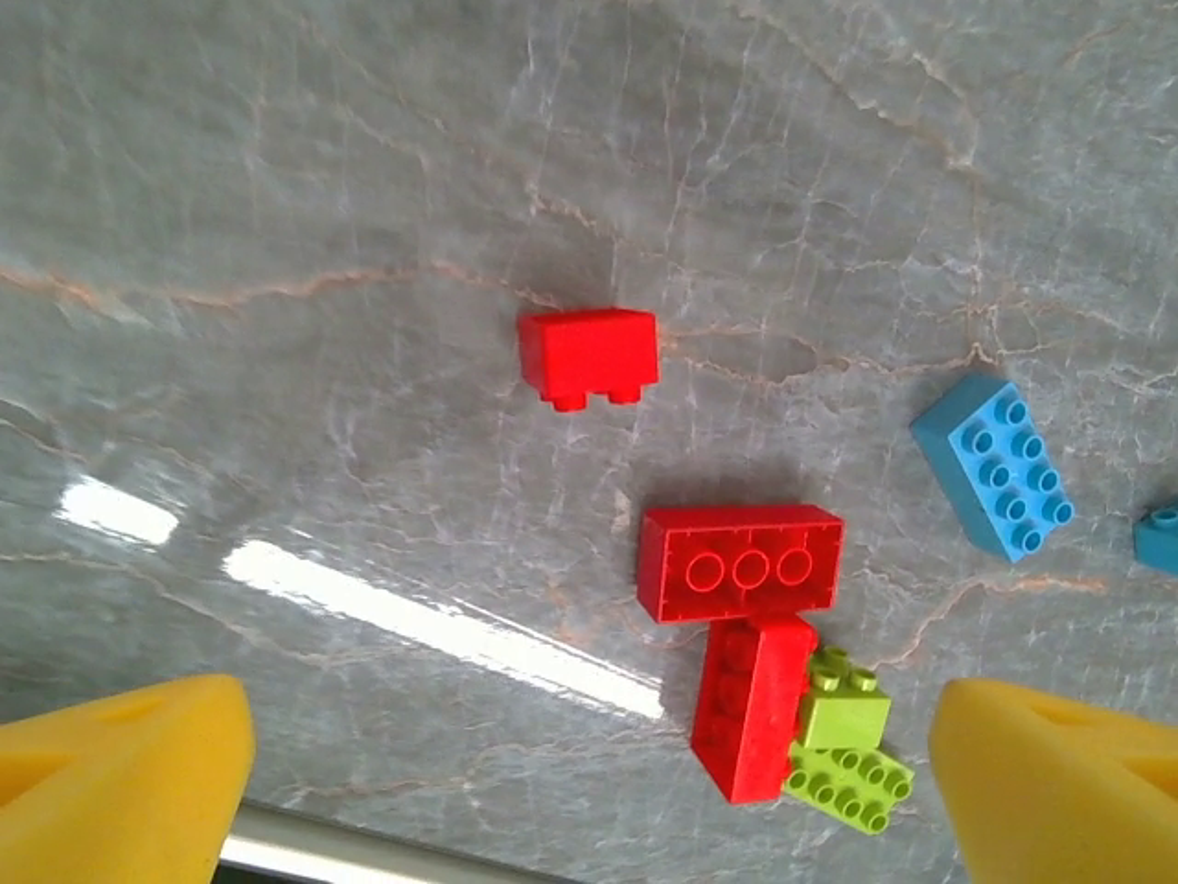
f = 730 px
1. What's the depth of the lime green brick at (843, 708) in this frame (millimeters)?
Its depth is about 243 mm.
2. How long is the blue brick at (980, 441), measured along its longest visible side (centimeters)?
Maybe 6.7 cm.
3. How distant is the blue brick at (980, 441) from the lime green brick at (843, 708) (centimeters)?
Around 10.3 cm, point to point.
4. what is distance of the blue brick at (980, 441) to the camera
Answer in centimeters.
It's 25.0 cm away.
